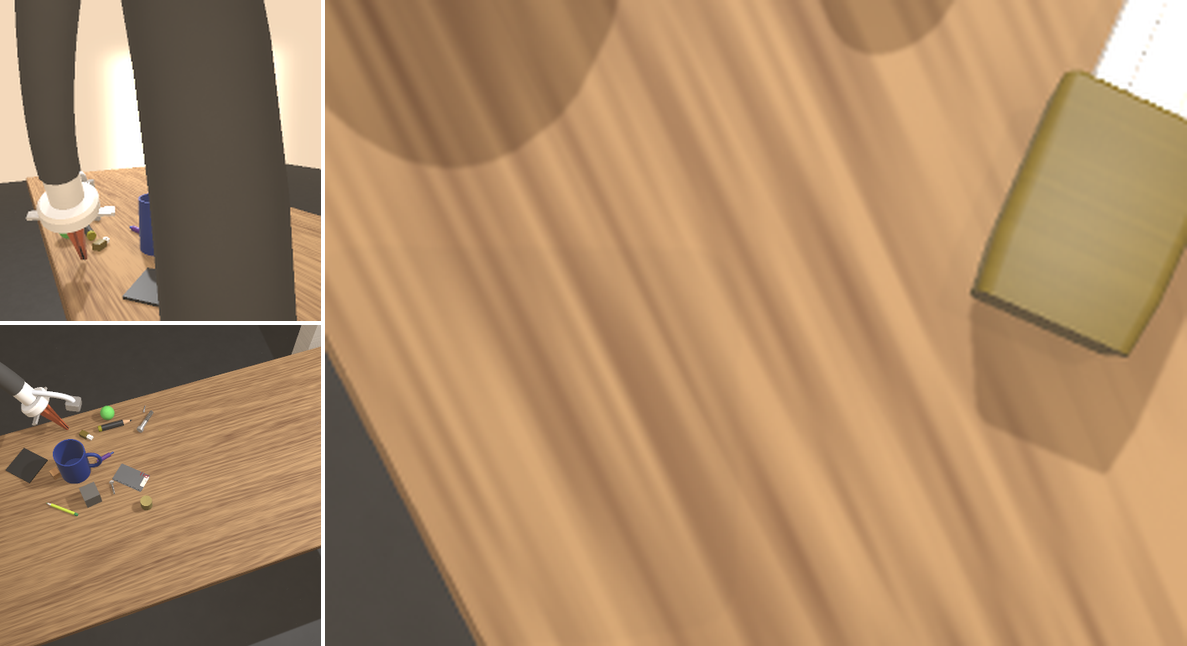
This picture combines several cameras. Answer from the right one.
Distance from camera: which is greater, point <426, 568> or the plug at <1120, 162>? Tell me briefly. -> Between point <426, 568> and the plug at <1120, 162>, the one lying at greater depth is point <426, 568>.
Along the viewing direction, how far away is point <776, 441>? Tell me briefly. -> The z-distance from the camera to point <776, 441> is 0.102 m.
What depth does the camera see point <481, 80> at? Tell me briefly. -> The range from the camera to point <481, 80> is 0.108 m.
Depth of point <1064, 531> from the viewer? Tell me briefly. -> In camera coordinates, point <1064, 531> has a depth of 0.096 m.
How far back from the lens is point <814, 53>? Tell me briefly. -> The distance between the lens and point <814, 53> is 0.102 m.
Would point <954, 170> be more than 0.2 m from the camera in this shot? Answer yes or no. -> no
